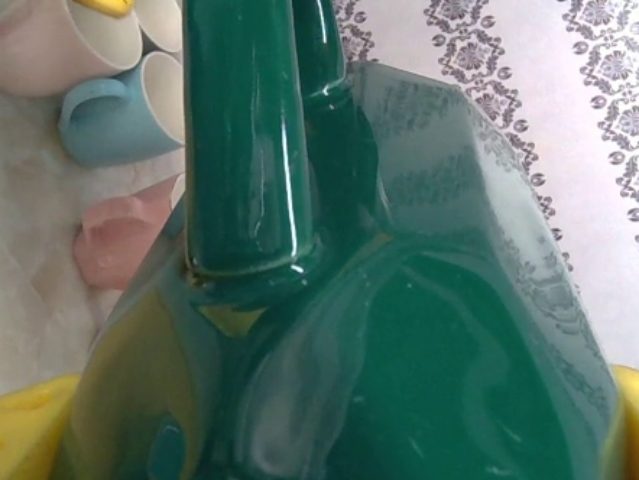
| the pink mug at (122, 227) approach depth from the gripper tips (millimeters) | 306 |
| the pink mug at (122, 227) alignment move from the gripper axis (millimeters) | 154 to the left / 139 down |
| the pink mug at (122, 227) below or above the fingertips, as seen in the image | above |
